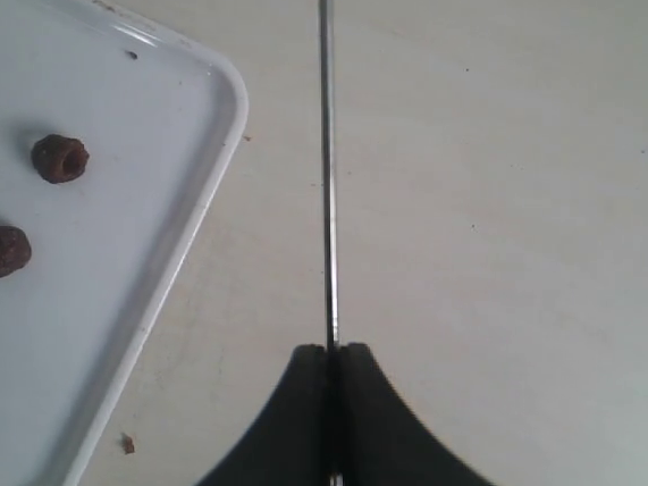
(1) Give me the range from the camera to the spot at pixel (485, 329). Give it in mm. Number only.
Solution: 302
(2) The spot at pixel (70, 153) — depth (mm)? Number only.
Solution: 274
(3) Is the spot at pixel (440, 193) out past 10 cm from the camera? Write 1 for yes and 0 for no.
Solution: 1
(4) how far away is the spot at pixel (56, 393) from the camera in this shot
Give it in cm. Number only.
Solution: 28.8
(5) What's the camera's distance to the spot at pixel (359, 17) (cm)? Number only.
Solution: 30.6
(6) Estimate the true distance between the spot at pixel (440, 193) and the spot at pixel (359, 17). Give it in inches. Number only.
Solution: 4.2
